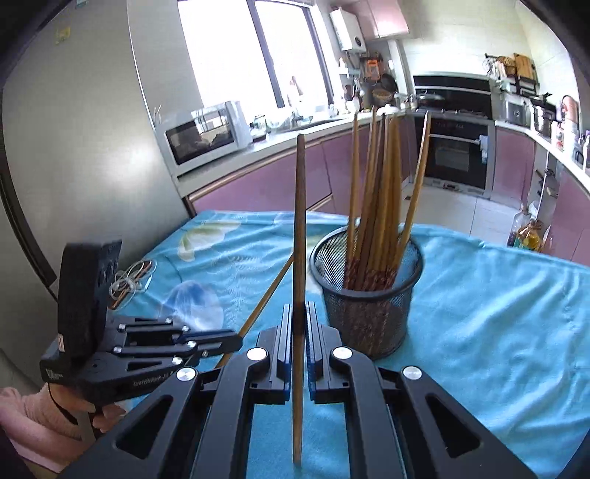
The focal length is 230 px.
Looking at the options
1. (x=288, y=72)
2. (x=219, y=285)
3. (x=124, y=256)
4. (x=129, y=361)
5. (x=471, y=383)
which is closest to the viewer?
(x=129, y=361)

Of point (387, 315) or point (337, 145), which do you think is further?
point (337, 145)

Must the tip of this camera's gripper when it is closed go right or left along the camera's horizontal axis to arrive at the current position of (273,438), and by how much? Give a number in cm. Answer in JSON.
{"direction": "left", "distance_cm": 2.1}

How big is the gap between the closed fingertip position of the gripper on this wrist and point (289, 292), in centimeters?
16.3

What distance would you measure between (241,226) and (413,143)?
83.71 inches

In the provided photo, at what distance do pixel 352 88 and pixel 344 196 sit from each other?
1.345 metres

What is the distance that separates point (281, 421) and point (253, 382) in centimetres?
13.7

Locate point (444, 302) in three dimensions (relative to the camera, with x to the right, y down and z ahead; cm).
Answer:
(16.9, 5.3, 21.3)

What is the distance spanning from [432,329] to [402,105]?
2.606 m

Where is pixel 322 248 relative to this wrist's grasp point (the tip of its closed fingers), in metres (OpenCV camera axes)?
(0.021, -0.042, 0.064)

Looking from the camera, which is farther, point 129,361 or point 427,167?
point 427,167

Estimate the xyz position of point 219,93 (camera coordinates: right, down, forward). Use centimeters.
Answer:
(-52.0, -109.5, 118.3)

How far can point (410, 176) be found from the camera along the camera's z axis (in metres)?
2.058

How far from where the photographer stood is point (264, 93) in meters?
1.439

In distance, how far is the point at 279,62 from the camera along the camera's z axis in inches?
55.46

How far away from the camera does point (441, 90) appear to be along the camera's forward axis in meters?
1.497

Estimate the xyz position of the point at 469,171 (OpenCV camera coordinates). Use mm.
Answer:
(1646, -791, 1567)

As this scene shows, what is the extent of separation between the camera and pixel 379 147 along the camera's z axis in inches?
7.14

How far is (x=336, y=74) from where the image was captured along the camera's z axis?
5.617 feet

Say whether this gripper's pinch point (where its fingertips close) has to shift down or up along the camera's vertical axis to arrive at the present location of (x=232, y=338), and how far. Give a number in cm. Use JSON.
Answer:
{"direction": "down", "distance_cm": 3.6}

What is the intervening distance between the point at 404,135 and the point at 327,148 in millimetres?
1256

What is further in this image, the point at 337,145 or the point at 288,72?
the point at 288,72

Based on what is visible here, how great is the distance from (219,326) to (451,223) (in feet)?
5.856

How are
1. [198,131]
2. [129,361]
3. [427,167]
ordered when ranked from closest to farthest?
[129,361] → [198,131] → [427,167]

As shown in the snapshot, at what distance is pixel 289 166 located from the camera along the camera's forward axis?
3.160 feet

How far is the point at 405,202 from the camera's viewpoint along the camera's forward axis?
72.03 inches

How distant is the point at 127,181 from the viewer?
0.452 m
